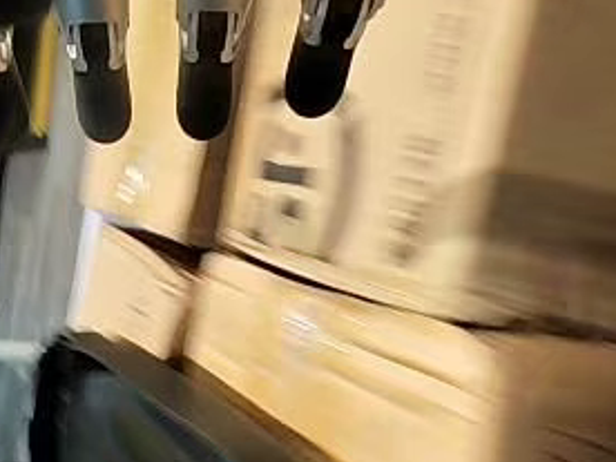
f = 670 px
Which object has the greater depth, the surface at column 440, row 289 or the surface at column 289, row 373? Answer: the surface at column 289, row 373
Of the surface at column 554, row 398 and the surface at column 181, row 175, which lies nearer to the camera? Answer: the surface at column 554, row 398
Distance of the surface at column 309, row 422 from the lens, in millimetres? Answer: about 294 millimetres
